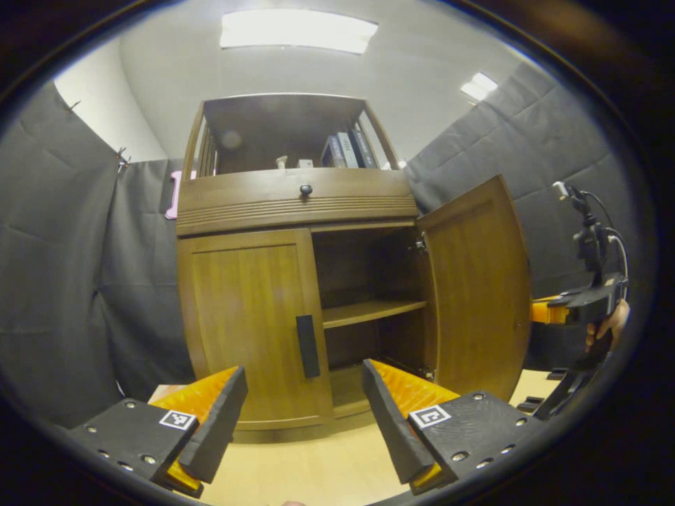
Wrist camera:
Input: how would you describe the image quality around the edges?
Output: dark, with fisheye distortion
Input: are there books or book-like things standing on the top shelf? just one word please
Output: yes
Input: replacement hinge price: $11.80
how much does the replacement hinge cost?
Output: the replacement hinge costs $11.80.
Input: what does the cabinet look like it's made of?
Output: it looks like it's made of brown wood.
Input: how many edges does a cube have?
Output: a cube has 12 edges.
Input: Depth reading at the shoe cabinet near (301, 204) in meters?
Output: 0.424 m
